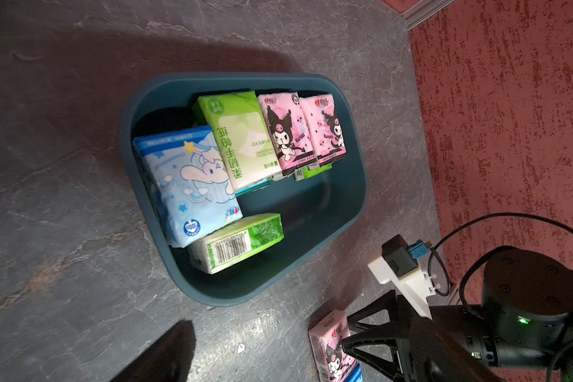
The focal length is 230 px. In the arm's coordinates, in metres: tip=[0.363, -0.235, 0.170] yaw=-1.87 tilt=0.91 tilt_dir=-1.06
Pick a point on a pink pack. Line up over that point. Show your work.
Pink pack: pixel (279, 104)
Where the gripper would land: (217, 290)
Offset right in the picture ≈ 0.053 m
Offset up in the picture ≈ 0.156 m
Picture right, in the arm's axes = (cos(yaw), sin(yaw)) = (cos(-1.87), sin(-1.87)) = (-0.295, -0.956)
Picture up, in the arm's axes = (-sin(yaw), cos(yaw)) = (0.956, -0.295)
Move = offset right × picture right + offset up × picture up = 0.053 × (-0.295, -0.956) + 0.156 × (0.956, -0.295) = (0.134, -0.097) m
Target = tip + move = (0.363, -0.235) + (0.134, -0.097) = (0.497, -0.332) m
Length of the move = √(0.134² + (-0.097)²) = 0.165 m
Lined up already (within 0.02 m)? 0.165 ≥ 0.02, so no
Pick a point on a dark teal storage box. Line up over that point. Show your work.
Dark teal storage box: pixel (320, 204)
Where the gripper would land: (217, 290)
Offset right in the picture ≈ 0.165 m
Offset up in the picture ≈ 0.078 m
Picture right, in the arm's axes = (cos(yaw), sin(yaw)) = (cos(-1.87), sin(-1.87)) = (-0.295, -0.956)
Picture up, in the arm's axes = (-sin(yaw), cos(yaw)) = (0.956, -0.295)
Move = offset right × picture right + offset up × picture up = 0.165 × (-0.295, -0.956) + 0.078 × (0.956, -0.295) = (0.026, -0.181) m
Target = tip + move = (0.363, -0.235) + (0.026, -0.181) = (0.389, -0.416) m
Length of the move = √(0.026² + (-0.181)²) = 0.183 m
Lined up already (within 0.02 m)? 0.183 ≥ 0.02, so no
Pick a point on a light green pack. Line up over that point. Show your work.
Light green pack: pixel (232, 111)
Where the gripper would land: (217, 290)
Offset right in the picture ≈ 0.007 m
Offset up in the picture ≈ 0.133 m
Picture right, in the arm's axes = (cos(yaw), sin(yaw)) = (cos(-1.87), sin(-1.87)) = (-0.295, -0.956)
Picture up, in the arm's axes = (-sin(yaw), cos(yaw)) = (0.956, -0.295)
Move = offset right × picture right + offset up × picture up = 0.007 × (-0.295, -0.956) + 0.133 × (0.956, -0.295) = (0.125, -0.046) m
Target = tip + move = (0.363, -0.235) + (0.125, -0.046) = (0.488, -0.281) m
Length of the move = √(0.125² + (-0.046)²) = 0.133 m
Lined up already (within 0.02 m)? 0.133 ≥ 0.02, so no
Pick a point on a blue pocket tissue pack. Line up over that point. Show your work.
Blue pocket tissue pack: pixel (191, 190)
Where the gripper would land: (217, 290)
Offset right in the picture ≈ -0.022 m
Offset up in the picture ≈ 0.067 m
Picture right, in the arm's axes = (cos(yaw), sin(yaw)) = (cos(-1.87), sin(-1.87)) = (-0.295, -0.956)
Picture up, in the arm's axes = (-sin(yaw), cos(yaw)) = (0.956, -0.295)
Move = offset right × picture right + offset up × picture up = -0.022 × (-0.295, -0.956) + 0.067 × (0.956, -0.295) = (0.071, 0.001) m
Target = tip + move = (0.363, -0.235) + (0.071, 0.001) = (0.434, -0.234) m
Length of the move = √(0.071² + 0.001²) = 0.071 m
Lined up already (within 0.02 m)? 0.071 ≥ 0.02, so no
